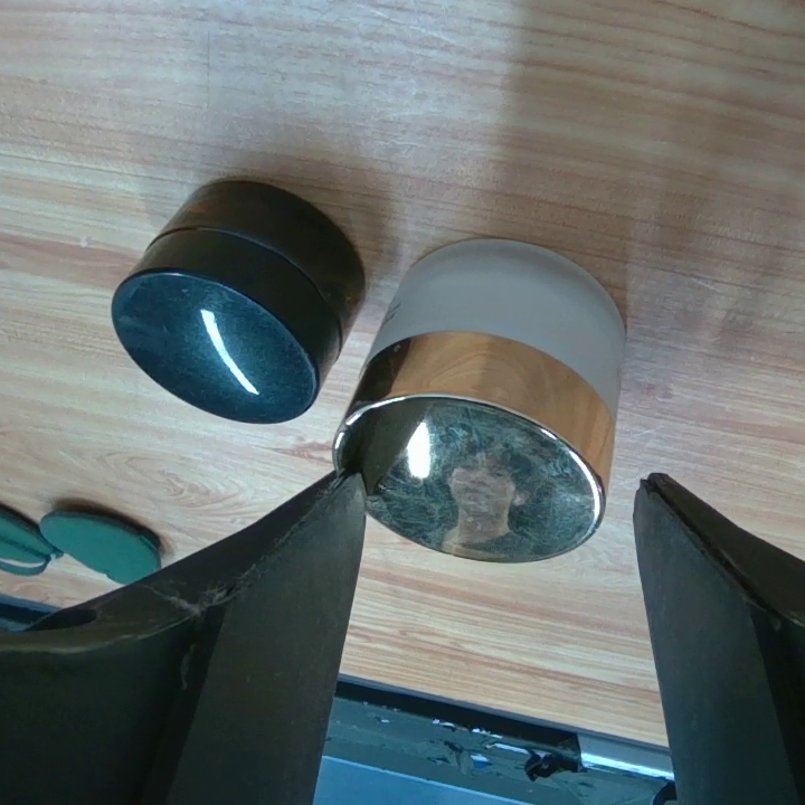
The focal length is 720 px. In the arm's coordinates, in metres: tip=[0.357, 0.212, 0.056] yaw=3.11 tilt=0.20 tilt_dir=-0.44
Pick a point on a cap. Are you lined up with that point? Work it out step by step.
Cap: pixel (235, 303)
Where the gripper would land: (493, 483)
Offset right in the image ~ -0.051 m
Offset up in the image ~ 0.034 m
Image right, in the arm's axes = (cos(yaw), sin(yaw)) = (cos(3.11), sin(3.11)) = (-1.000, 0.032)
Image up, in the arm's axes = (-sin(yaw), cos(yaw)) = (-0.032, -1.000)
Move = offset right * image right + offset up * image up = -0.051 * (-1.000, 0.032) + 0.034 * (-0.032, -1.000) = (0.050, -0.036) m
Goal = tip + move = (0.357, 0.212) + (0.050, -0.036) = (0.407, 0.176) m
Distance to move = sqrt(0.050**2 + (-0.036)**2) = 0.062 m
Lined up (within 0.02 m)? 0.062 >= 0.02, so no
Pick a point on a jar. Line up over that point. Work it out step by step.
Jar: pixel (496, 420)
Where the gripper would land: (493, 483)
Offset right in the image ~ 0.002 m
Offset up in the image ~ 0.026 m
Image right, in the arm's axes = (cos(yaw), sin(yaw)) = (cos(3.11), sin(3.11)) = (-1.000, 0.032)
Image up, in the arm's axes = (-sin(yaw), cos(yaw)) = (-0.032, -1.000)
Move = offset right * image right + offset up * image up = 0.002 * (-1.000, 0.032) + 0.026 * (-0.032, -1.000) = (-0.003, -0.026) m
Goal = tip + move = (0.357, 0.212) + (-0.003, -0.026) = (0.354, 0.186) m
Distance to move = sqrt((-0.003)**2 + (-0.026)**2) = 0.026 m
Lined up before moving (within 0.02 m)? 0.026 >= 0.02, so no
